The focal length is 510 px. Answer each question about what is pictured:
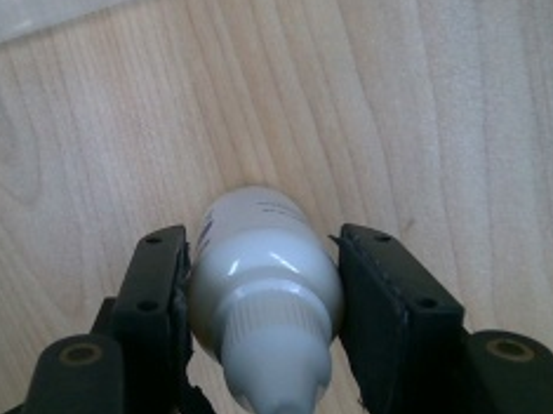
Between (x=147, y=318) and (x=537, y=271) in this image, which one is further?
(x=537, y=271)

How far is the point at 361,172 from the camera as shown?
0.15 metres

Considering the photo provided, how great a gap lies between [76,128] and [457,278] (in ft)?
0.39

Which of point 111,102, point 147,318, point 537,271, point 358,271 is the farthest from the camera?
point 537,271

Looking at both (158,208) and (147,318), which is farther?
(158,208)

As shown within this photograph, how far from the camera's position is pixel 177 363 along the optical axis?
0.244ft

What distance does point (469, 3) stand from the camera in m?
0.14

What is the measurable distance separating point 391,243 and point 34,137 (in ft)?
0.33

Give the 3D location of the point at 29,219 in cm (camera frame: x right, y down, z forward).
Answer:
(-7.1, 0.4, 14.0)

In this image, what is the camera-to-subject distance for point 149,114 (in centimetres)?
13.7

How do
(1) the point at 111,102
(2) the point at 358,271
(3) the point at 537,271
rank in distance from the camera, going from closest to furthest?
(2) the point at 358,271, (1) the point at 111,102, (3) the point at 537,271

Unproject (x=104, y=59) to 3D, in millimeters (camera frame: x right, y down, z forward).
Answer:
(-45, -39, 132)

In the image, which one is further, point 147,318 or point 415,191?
point 415,191

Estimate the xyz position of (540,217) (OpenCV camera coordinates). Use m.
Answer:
(0.074, 0.003, 0.154)

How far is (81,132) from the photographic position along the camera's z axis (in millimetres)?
136

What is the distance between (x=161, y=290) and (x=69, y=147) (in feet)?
0.25

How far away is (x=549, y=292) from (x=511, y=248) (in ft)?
0.06

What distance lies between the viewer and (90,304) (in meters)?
0.15

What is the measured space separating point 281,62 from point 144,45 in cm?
3.6

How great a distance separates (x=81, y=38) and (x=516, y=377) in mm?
122

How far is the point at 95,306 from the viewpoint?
0.15m

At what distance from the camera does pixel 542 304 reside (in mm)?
161

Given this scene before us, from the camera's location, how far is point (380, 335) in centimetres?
8.1
